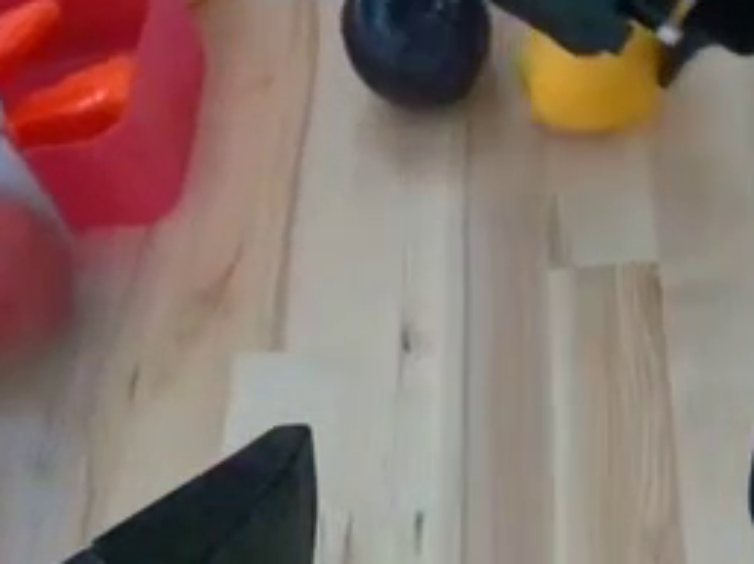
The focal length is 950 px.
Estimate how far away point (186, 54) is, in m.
0.454
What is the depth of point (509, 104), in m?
0.433
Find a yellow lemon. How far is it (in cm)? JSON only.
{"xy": [591, 92], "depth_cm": 39.2}
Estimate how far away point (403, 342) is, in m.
0.385
